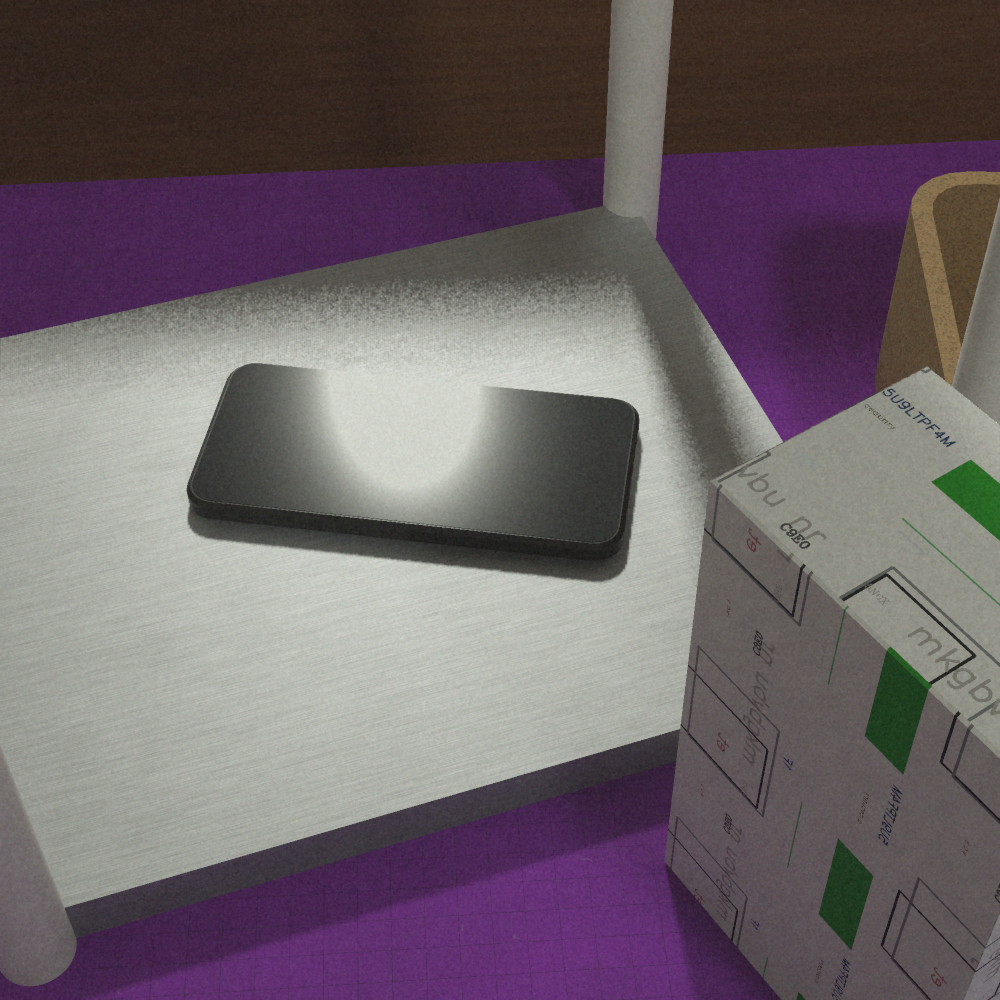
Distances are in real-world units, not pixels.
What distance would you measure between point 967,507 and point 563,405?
0.750 feet

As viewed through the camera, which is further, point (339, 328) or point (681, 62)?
point (681, 62)

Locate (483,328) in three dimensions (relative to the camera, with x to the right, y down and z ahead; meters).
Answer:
(-0.006, -0.061, 0.611)

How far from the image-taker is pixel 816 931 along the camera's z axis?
16.46 inches

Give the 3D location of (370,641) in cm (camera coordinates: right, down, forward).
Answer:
(-3.9, 4.3, 51.7)

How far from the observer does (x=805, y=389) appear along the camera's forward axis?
2.010 ft

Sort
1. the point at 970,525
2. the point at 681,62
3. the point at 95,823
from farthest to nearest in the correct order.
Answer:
the point at 681,62, the point at 95,823, the point at 970,525

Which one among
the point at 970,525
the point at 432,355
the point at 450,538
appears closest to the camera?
the point at 970,525

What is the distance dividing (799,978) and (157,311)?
0.331 m

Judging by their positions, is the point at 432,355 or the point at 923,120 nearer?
the point at 432,355

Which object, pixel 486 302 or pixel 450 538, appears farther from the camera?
pixel 486 302

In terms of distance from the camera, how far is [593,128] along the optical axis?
0.920 meters

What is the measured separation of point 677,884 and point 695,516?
4.92 inches

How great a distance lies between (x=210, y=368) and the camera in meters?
0.599

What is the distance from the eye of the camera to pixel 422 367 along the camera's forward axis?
0.598 metres

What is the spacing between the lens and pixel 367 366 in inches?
23.56

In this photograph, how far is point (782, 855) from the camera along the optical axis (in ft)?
1.365

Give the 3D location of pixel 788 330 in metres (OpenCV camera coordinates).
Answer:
(0.107, -0.063, 0.634)

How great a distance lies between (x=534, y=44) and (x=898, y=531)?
580 mm

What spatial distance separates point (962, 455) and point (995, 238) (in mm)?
56

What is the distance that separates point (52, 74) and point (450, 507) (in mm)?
452

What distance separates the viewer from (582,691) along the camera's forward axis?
1.652 feet

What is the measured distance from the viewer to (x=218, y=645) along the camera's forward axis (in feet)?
1.693
